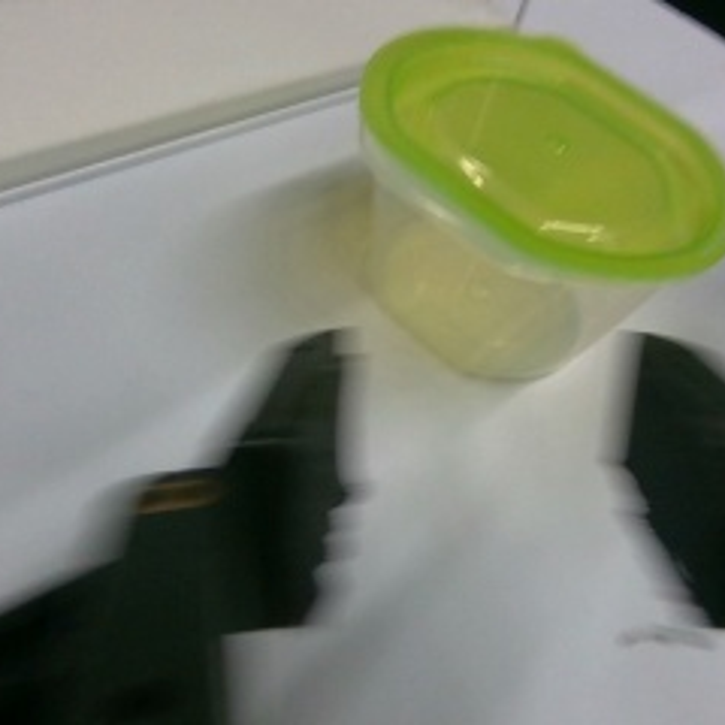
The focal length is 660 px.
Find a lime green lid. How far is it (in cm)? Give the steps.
Pixel: (521, 131)
Edge pixels: (387, 46), (713, 259)
Span in the image = √((713 − 387)² + (259 − 46)²) = 389 px
Real span ≈ 10.1 cm
Depth = focal length × real span / span in the image = 660 × 10.1 / 389 = 17.1 cm
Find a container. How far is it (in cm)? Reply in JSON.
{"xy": [557, 203], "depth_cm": 16.1}
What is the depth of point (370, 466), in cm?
16.7
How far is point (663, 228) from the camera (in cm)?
16.8
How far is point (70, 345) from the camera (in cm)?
16.2
